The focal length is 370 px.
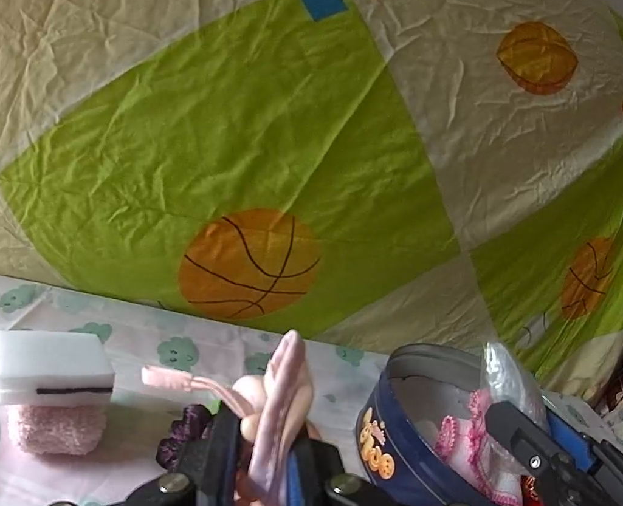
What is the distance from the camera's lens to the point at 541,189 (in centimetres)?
42.9

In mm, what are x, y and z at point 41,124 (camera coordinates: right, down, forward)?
(-264, -147, 290)

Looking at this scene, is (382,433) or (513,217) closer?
(382,433)

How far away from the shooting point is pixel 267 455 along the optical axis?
0.090 metres

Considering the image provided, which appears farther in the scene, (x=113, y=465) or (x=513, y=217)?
(x=513, y=217)

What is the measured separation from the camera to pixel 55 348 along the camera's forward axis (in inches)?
8.13

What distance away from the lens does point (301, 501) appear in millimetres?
67

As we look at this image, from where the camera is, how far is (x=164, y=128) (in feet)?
1.059

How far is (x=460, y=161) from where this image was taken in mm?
393

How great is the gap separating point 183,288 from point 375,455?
0.267 m

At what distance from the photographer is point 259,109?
1.102 feet

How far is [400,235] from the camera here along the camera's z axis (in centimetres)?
41.4

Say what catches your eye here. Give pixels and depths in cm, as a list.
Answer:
- round tin (399, 469): 23.9 cm

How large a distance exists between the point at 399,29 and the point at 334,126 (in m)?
0.136

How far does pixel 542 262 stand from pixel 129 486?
0.589 meters

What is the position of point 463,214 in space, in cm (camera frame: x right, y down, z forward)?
(18.3, -5.2, 42.1)

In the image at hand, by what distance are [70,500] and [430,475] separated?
24.3cm

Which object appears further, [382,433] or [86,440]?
[382,433]
